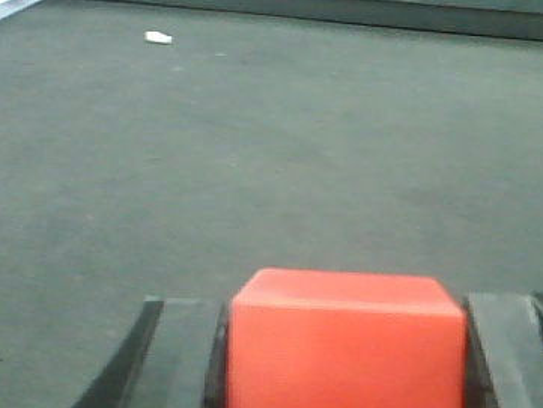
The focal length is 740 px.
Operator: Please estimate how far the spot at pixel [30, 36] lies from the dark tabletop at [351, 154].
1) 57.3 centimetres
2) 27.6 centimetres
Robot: 1) 57.3 centimetres
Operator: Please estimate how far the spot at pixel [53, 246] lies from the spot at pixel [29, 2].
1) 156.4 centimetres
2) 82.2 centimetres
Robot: 2) 82.2 centimetres
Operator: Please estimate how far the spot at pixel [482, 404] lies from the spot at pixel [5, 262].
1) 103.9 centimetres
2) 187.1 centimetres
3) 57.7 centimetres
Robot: 3) 57.7 centimetres
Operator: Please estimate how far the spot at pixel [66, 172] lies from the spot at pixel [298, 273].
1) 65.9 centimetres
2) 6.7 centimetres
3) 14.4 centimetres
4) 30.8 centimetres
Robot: 1) 65.9 centimetres
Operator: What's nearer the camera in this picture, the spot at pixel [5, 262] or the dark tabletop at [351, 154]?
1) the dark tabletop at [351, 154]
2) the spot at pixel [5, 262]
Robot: 2) the spot at pixel [5, 262]
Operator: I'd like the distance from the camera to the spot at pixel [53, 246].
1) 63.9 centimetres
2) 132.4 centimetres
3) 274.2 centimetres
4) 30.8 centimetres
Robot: 1) 63.9 centimetres
